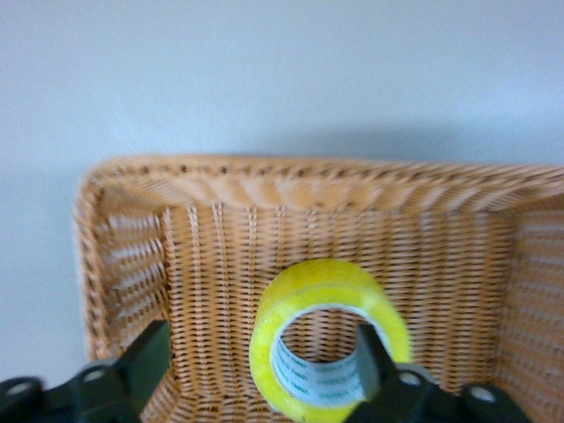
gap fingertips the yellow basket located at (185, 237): 137 millimeters
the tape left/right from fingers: 31 millimeters to the right
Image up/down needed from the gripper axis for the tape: down
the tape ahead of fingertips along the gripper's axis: 86 millimeters
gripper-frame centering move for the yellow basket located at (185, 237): 69 millimeters to the left and 35 millimeters up
